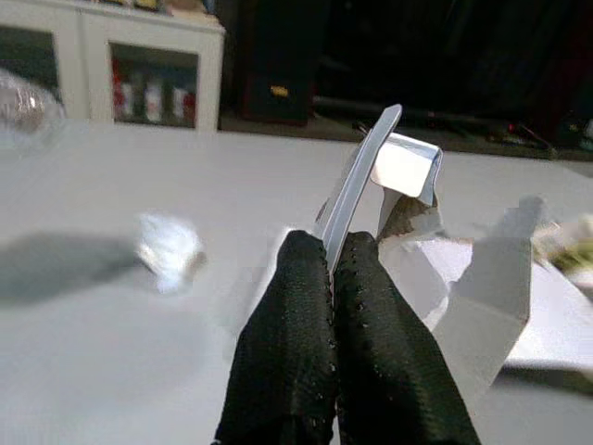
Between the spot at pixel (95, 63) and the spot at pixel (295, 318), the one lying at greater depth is the spot at pixel (95, 63).
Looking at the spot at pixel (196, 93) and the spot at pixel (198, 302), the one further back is the spot at pixel (196, 93).
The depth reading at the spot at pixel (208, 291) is 326 mm.
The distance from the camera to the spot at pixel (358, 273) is 77 mm.
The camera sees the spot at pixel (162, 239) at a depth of 357 mm.
